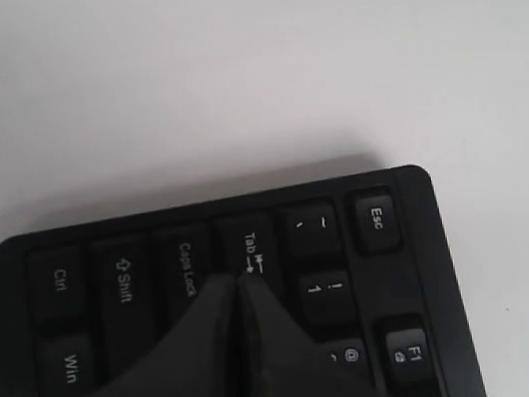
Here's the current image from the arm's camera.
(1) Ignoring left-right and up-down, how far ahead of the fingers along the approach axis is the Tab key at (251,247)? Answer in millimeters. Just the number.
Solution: 32
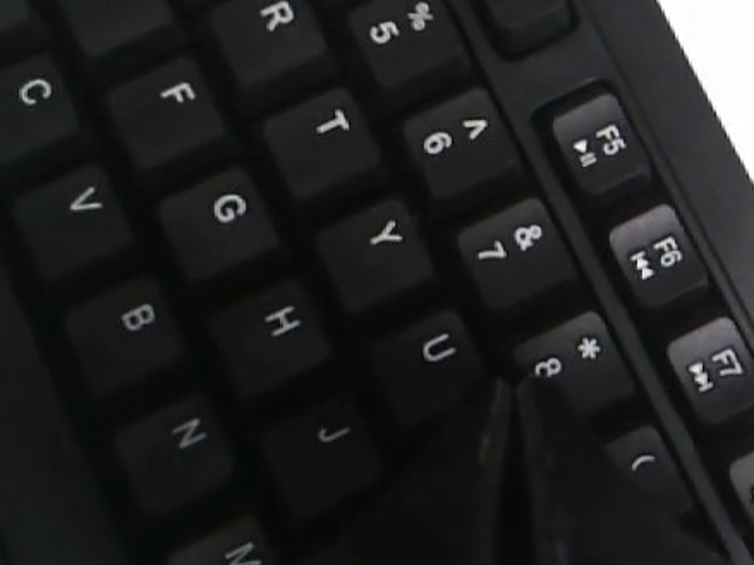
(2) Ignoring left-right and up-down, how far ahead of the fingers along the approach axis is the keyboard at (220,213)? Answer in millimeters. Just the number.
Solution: 23
